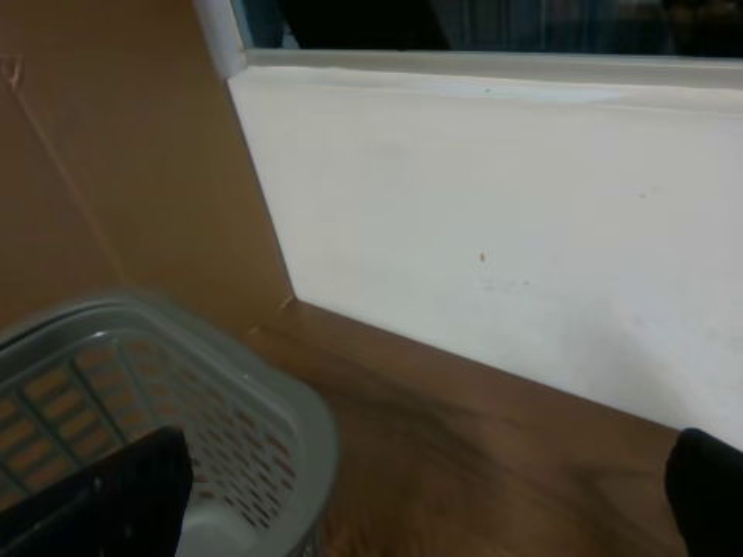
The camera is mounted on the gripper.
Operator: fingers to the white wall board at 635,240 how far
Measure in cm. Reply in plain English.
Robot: Straight-line range from the fingertips to the white wall board at 635,240: 42.7 cm.
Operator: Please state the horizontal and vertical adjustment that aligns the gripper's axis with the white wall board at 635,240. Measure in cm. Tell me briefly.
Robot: Shift 19.6 cm right and 10.1 cm down.
